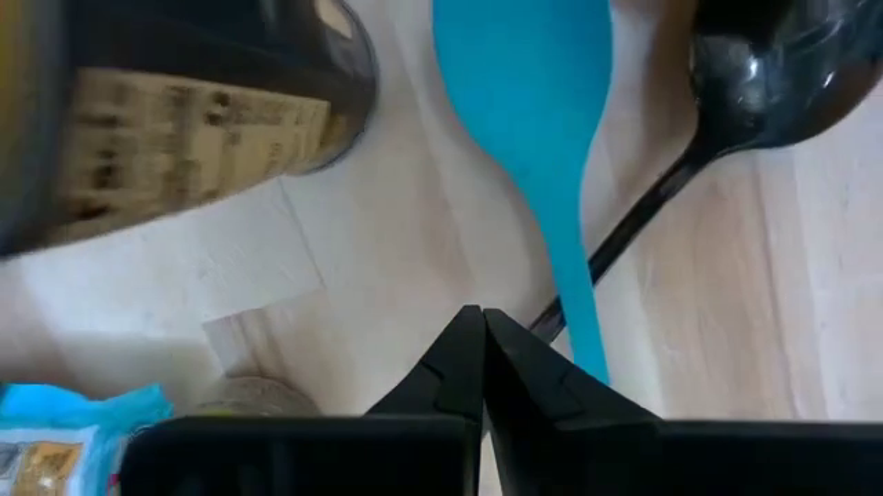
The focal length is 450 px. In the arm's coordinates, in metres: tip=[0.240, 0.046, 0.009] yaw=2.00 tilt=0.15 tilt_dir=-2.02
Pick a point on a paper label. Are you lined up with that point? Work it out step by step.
Paper label: pixel (181, 112)
Going straight down, the gripper lands at: (485, 295)
Gap right in the picture ≈ -0.035 m
Gap up in the picture ≈ 0.047 m
Picture right, in the arm's axes = (cos(yaw), sin(yaw)) = (cos(2.00), sin(2.00)) = (-0.416, 0.909)
Picture up, in the arm's axes = (-sin(yaw), cos(yaw)) = (-0.909, -0.416)
Move = gap right × picture right + gap up × picture up = -0.035 × (-0.416, 0.909) + 0.047 × (-0.909, -0.416) = (-0.028, -0.051) m
New position = tip + move = (0.240, 0.046) + (-0.028, -0.051) = (0.212, -0.005) m
Distance to move = √((-0.028)² + (-0.051)²) = 0.058 m
Lined up (within 0.02 m)? 0.058 ≥ 0.02, so no
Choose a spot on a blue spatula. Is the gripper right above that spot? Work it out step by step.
Blue spatula: pixel (531, 124)
Going straight down, the gripper lands at: (485, 295)
Gap right in the picture ≈ 0.010 m
Gap up in the picture ≈ 0.047 m
Picture right, in the arm's axes = (cos(yaw), sin(yaw)) = (cos(2.00), sin(2.00)) = (-0.416, 0.909)
Picture up, in the arm's axes = (-sin(yaw), cos(yaw)) = (-0.909, -0.416)
Move = gap right × picture right + gap up × picture up = 0.010 × (-0.416, 0.909) + 0.047 × (-0.909, -0.416) = (-0.047, -0.010) m
New position = tip + move = (0.240, 0.046) + (-0.047, -0.010) = (0.193, 0.036) m
Distance to move = √((-0.047)² + (-0.010)²) = 0.048 m
Lined up (within 0.02 m)? 0.048 ≥ 0.02, so no
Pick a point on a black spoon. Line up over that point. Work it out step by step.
Black spoon: pixel (752, 69)
Going straight down, the gripper lands at: (485, 295)
Gap right in the picture ≈ 0.054 m
Gap up in the picture ≈ 0.059 m
Picture right, in the arm's axes = (cos(yaw), sin(yaw)) = (cos(2.00), sin(2.00)) = (-0.416, 0.909)
Picture up, in the arm's axes = (-sin(yaw), cos(yaw)) = (-0.909, -0.416)
Move = gap right × picture right + gap up × picture up = 0.054 × (-0.416, 0.909) + 0.059 × (-0.909, -0.416) = (-0.076, 0.025) m
New position = tip + move = (0.240, 0.046) + (-0.076, 0.025) = (0.164, 0.071) m
Distance to move = √((-0.076)² + 0.025²) = 0.080 m
Lined up before the move (within 0.02 m)? 0.080 ≥ 0.02, so no
